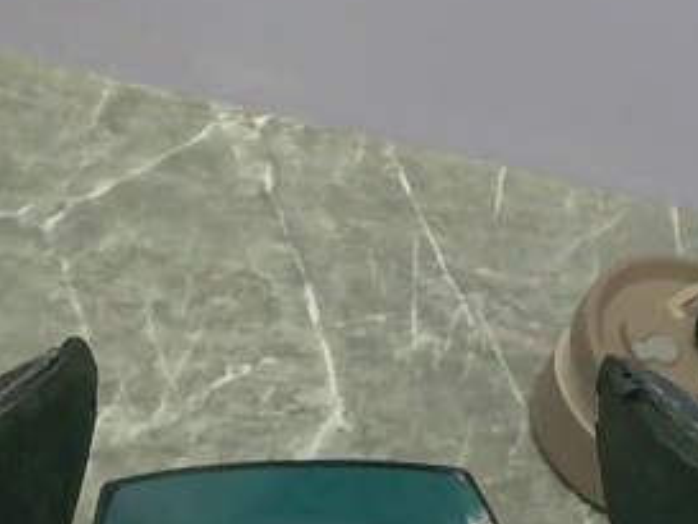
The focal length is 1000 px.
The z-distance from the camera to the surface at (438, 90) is 690 mm.
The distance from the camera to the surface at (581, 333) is 485 mm.
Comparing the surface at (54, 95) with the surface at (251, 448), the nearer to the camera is the surface at (251, 448).
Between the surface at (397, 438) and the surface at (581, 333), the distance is 104 mm.
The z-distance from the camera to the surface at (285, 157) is 647 mm.
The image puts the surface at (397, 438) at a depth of 497 mm.
